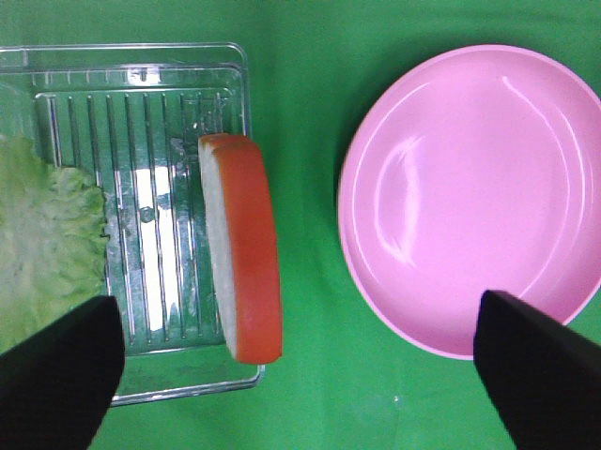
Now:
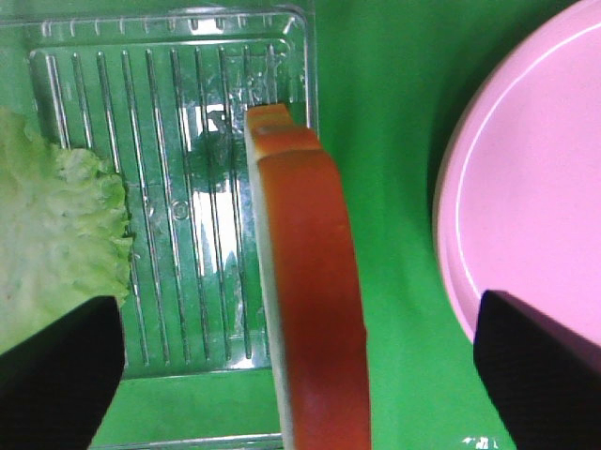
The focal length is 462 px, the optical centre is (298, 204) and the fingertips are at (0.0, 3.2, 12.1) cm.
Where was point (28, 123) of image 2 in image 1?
[33, 145]
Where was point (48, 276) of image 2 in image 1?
[41, 264]
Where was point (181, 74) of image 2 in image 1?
[151, 112]
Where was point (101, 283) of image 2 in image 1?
[81, 274]
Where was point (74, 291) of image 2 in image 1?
[59, 278]
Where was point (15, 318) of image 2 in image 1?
[18, 292]
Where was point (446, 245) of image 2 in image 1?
[345, 225]
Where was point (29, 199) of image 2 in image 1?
[31, 202]
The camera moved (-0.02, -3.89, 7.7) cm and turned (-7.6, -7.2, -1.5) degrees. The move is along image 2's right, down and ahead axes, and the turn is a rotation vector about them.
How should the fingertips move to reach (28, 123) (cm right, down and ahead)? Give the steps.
Match in image 1: (33, 145)
Lens distortion: small
With the camera's turn undone = (33, 145) rotated by (7.6, 7.2, 1.5) degrees = (102, 81)
Parallax in x = 102 - 28 = 74 px
Pixels from centre = 102 - 298 = -196 px
Depth = (focal length * move right - pixels from centre * move ahead) / parallax = (462 * (-0.02) - (-196) * 7.7) / 74 = (-9.24 - (-1509.2)) / 74 = 1499.96 / 74 = 20.3 cm
Right of the camera ≈ -11.7 cm
Down from the camera ≈ -3.5 cm
From the fingertips = (right, down, depth) - fingertips = (-11.7, -3.5, 20.3) - (0.0, 3.2, 12.1) = (-11.7, -6.7, 8.2) cm
If I closed now, would that point be between the fingertips? no
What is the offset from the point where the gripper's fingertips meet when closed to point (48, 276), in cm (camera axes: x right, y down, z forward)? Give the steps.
Match in image 1: (41, 264)
Lens distortion: small
With the camera's turn undone = (41, 264) rotated by (7.6, 7.2, 1.5) degrees = (113, 195)
Parallax in y = 195 - 276 = -81 px
Pixels from centre = 195 - 204 = -9 px
Depth = (focal length * move down - pixels from centre * move ahead) / parallax = (462 * (-3.89) - (-9) * 7.7) / (-81) = (-1797.18 - (-69.3)) / (-81) = -1727.88 / (-81) = 21.3 cm
Right of the camera = (x - centre x) * depth / focal length = (48 - 298) * 21.3 / 462 = -11.5 cm
Down from the camera = (y - centre y) * depth / focal length = (276 - 204) * 21.3 / 462 = 3.3 cm
From the fingertips = (right, down, depth) - fingertips = (-11.5, 3.3, 21.3) - (0.0, 3.2, 12.1) = (-11.5, 0.1, 9.2) cm
If I closed now, would that point be between the fingertips? no
